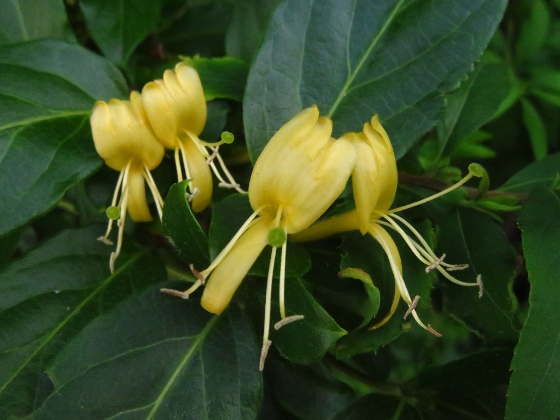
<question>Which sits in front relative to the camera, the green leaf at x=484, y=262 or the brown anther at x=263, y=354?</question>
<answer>the brown anther</answer>
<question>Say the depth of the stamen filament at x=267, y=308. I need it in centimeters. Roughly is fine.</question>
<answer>approx. 10 centimetres</answer>
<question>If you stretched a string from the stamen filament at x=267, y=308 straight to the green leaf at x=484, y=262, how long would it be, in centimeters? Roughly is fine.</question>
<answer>approx. 4 centimetres</answer>
